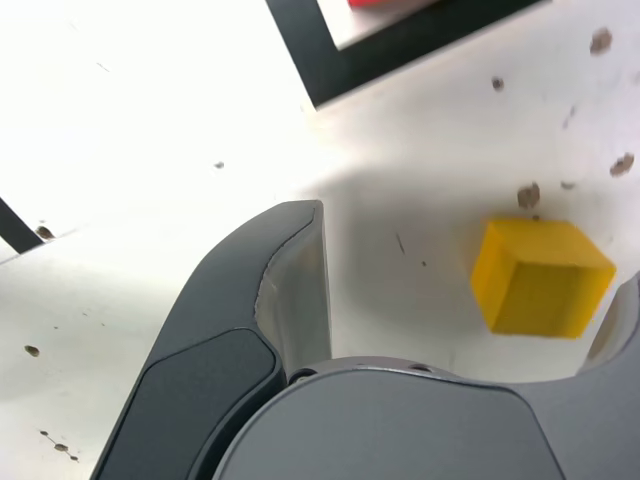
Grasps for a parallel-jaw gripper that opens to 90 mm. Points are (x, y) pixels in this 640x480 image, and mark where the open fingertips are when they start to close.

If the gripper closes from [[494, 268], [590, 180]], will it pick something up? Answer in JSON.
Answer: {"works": false, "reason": "finger_hits_object"}

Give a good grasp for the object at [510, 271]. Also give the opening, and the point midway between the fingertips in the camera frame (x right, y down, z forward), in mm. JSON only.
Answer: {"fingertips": [[483, 328], [595, 186]], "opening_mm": 89, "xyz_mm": [105, 12, 189]}

